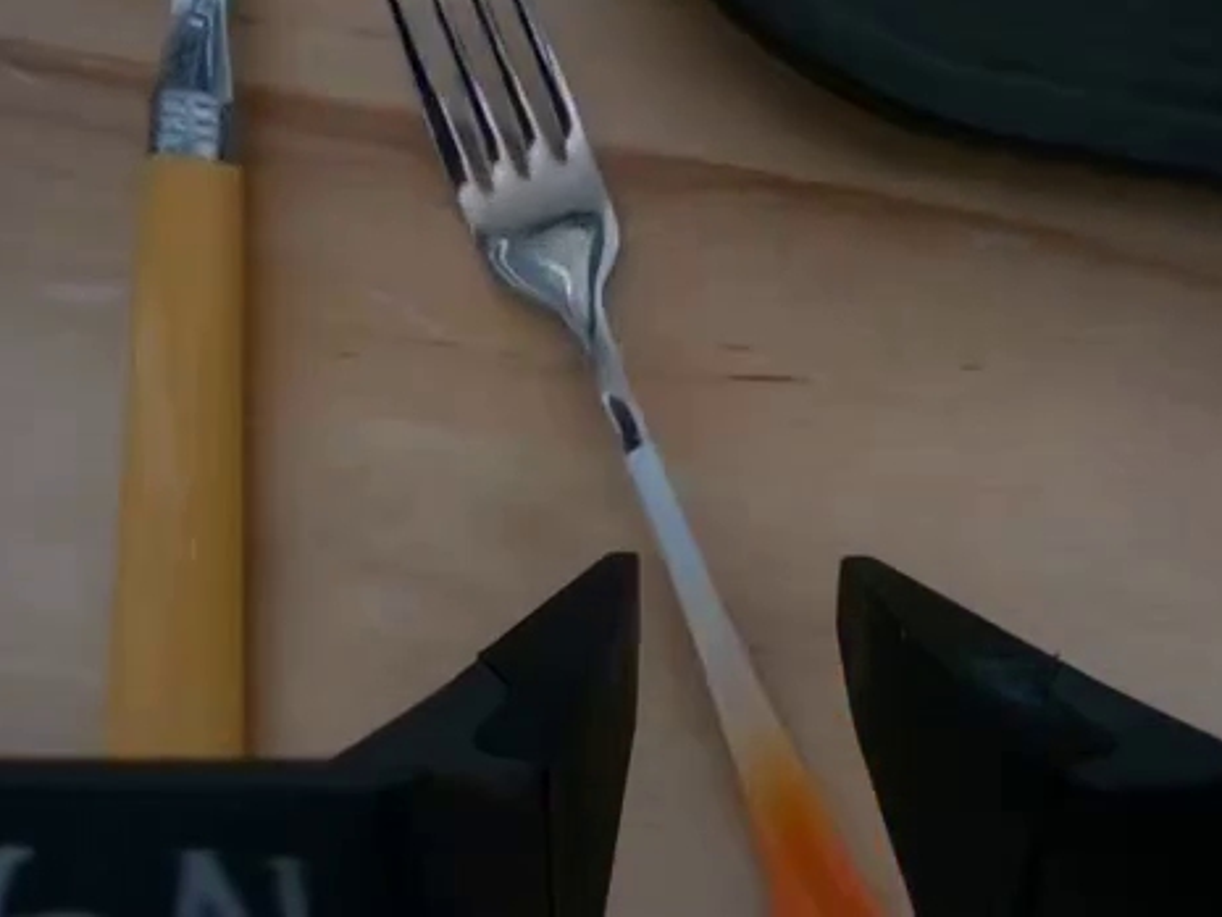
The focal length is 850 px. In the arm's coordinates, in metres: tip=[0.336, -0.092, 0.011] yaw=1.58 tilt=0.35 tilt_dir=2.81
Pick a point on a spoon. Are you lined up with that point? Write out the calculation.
Spoon: at (180, 445)
Going straight down, the gripper lands at: (725, 577)
Offset right in the image ≈ -0.074 m
Offset up in the image ≈ 0.021 m
Image right, in the arm's axes = (cos(yaw), sin(yaw)) = (cos(1.58), sin(1.58)) = (-0.009, 1.000)
Image up, in the arm's axes = (-sin(yaw), cos(yaw)) = (-1.000, -0.009)
Move = offset right × image right + offset up × image up = -0.074 × (-0.009, 1.000) + 0.021 × (-1.000, -0.009) = (-0.020, -0.074) m
Target = tip + move = (0.336, -0.092) + (-0.020, -0.074) = (0.316, -0.166) m
Length of the move = √((-0.020)² + (-0.074)²) = 0.077 m
Lined up (within 0.02 m)? 0.077 ≥ 0.02, so no
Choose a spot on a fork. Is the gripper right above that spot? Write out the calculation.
Fork: at (547, 222)
Going straight down, the gripper lands at: (725, 577)
Offset right in the image ≈ -0.026 m
Offset up in the image ≈ 0.052 m
Image right, in the arm's axes = (cos(yaw), sin(yaw)) = (cos(1.58), sin(1.58)) = (-0.009, 1.000)
Image up, in the arm's axes = (-sin(yaw), cos(yaw)) = (-1.000, -0.009)
Move = offset right × image right + offset up × image up = -0.026 × (-0.009, 1.000) + 0.052 × (-1.000, -0.009) = (-0.052, -0.026) m
Target = tip + move = (0.336, -0.092) + (-0.052, -0.026) = (0.284, -0.118) m
Length of the move = √((-0.052)² + (-0.026)²) = 0.058 m
Lined up (within 0.02 m)? 0.058 ≥ 0.02, so no
